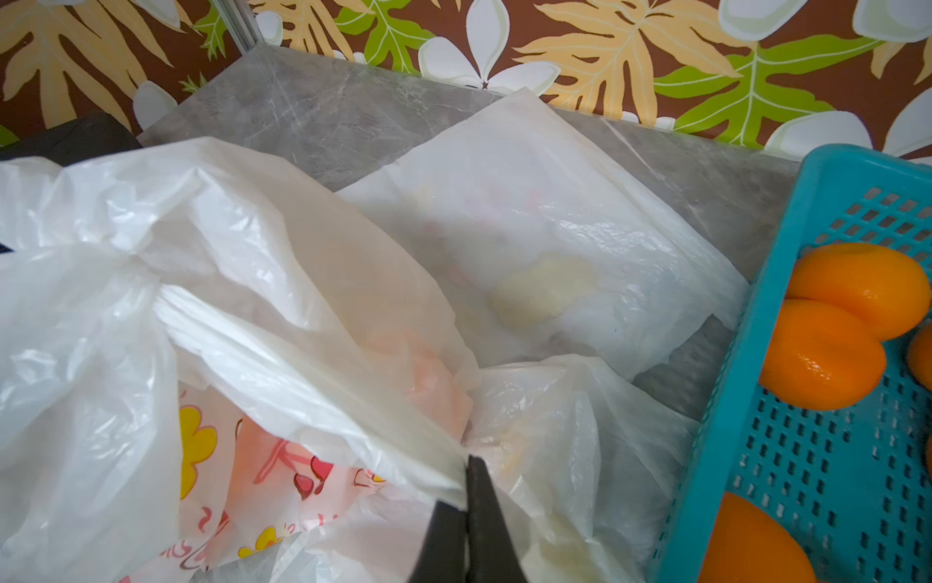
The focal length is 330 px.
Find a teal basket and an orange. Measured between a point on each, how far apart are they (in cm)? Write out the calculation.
Teal basket: pixel (833, 472), depth ≈ 23.1 cm
Orange: pixel (826, 357), depth ≈ 21.4 cm
Offset in the image plane ≈ 8.3 cm
Depth offset = 23.1 - 21.4 = 1.7 cm
Total distance = sqrt(offset in the image plane^2 + depth offset^2) = sqrt(8.3^2 + 1.7^2) = 8.5 cm
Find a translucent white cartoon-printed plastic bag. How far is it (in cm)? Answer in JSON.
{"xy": [173, 326], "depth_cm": 9.8}
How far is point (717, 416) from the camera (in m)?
0.157
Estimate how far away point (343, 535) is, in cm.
21.1
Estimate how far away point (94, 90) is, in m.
0.469
